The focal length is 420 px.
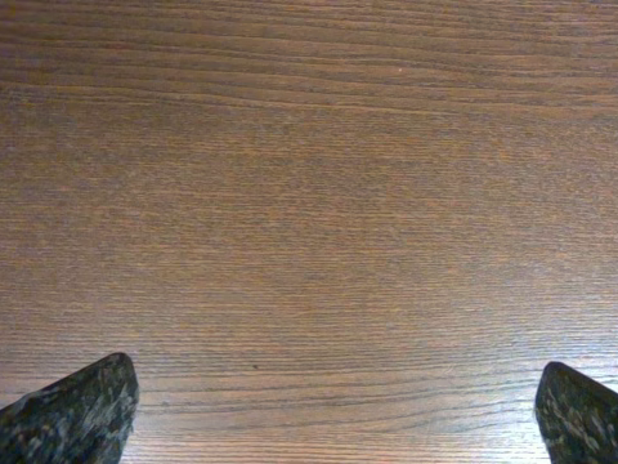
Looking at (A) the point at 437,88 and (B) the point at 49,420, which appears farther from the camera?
(A) the point at 437,88

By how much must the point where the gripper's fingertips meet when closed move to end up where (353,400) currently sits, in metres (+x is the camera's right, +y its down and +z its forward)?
(0.017, 0.057, 0.129)

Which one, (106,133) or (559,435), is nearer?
(559,435)

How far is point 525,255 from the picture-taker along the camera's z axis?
214mm

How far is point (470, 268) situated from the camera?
0.710 ft

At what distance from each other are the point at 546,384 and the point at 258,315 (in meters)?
0.158

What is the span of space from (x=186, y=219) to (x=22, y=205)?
8.6 cm

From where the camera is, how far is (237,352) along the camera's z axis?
227 millimetres

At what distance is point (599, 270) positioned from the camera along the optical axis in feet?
0.693

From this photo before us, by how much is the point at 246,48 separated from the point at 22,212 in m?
0.146

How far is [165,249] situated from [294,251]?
6.8 centimetres

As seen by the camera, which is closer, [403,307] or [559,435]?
[559,435]

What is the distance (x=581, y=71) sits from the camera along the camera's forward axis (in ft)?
0.683

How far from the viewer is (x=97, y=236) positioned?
0.755 feet

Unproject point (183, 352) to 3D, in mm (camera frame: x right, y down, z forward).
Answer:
(-66, 64, 229)

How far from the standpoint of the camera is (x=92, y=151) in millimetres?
229

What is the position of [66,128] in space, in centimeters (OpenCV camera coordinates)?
(-12.6, -5.4, 22.9)

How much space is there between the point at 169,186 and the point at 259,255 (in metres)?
0.060

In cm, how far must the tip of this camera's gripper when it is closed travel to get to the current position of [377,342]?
13.2

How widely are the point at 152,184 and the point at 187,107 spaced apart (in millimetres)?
44

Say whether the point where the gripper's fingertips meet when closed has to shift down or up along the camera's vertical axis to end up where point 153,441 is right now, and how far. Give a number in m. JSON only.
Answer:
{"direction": "down", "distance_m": 0.079}

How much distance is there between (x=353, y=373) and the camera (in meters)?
0.223

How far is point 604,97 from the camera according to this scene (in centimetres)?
20.8

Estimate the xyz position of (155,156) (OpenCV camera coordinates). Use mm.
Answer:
(-80, -39, 226)

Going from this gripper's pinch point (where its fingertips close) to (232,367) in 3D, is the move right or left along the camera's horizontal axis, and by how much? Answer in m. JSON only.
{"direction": "left", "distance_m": 0.048}
